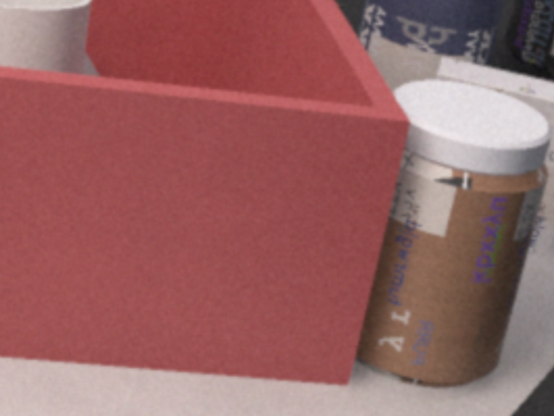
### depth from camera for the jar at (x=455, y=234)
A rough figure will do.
89 cm

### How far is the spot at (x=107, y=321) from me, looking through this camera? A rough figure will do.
88 cm

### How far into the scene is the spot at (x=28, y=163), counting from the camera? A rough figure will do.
84 cm

